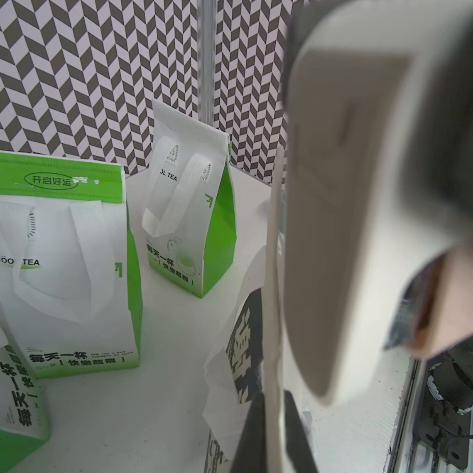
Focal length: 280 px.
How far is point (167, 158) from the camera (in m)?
0.369
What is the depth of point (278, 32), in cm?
59.0
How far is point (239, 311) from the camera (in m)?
0.185
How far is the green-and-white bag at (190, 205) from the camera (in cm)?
41.7
